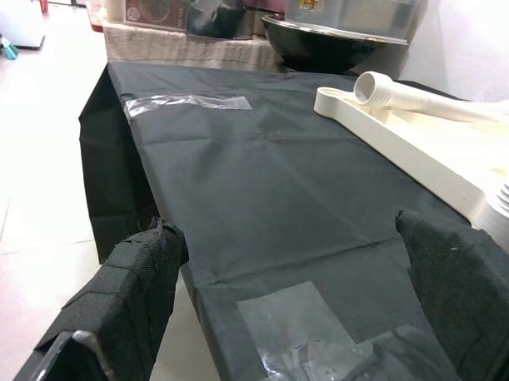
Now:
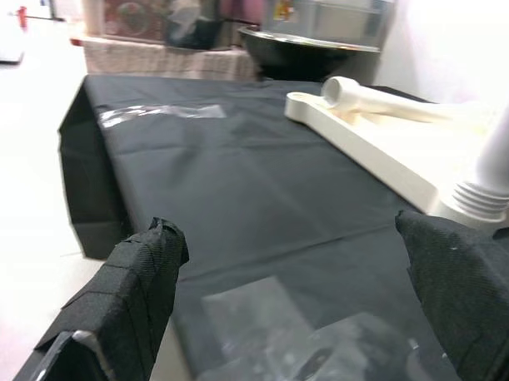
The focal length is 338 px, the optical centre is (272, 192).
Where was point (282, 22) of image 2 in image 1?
[307, 12]
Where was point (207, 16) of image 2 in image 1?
[230, 3]
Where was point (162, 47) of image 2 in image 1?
[184, 35]
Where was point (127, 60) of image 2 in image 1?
[148, 47]
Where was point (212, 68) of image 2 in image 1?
[232, 58]
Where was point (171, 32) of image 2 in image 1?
[192, 20]
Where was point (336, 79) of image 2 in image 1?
[371, 74]
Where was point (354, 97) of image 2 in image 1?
[387, 94]
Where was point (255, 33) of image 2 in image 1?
[279, 22]
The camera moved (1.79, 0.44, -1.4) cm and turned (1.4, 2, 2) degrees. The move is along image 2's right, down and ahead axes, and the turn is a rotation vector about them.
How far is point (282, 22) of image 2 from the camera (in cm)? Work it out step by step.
Match in image 1: (307, 12)
Lens distortion: small
Corrected for the turn = (307, 12) rotated by (-1.4, -2, -2) degrees = (289, 22)
Parallax in x = 289 - 282 = 7 px, too small to triangulate
Depth ≈ 94.8 cm
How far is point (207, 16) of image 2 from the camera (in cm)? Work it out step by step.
Match in image 1: (230, 3)
Lens distortion: small
Corrected for the turn = (230, 3) rotated by (-1.4, -2, -2) degrees = (212, 15)
Parallax in x = 212 - 207 = 5 px, too small to triangulate
Depth ≈ 106.7 cm
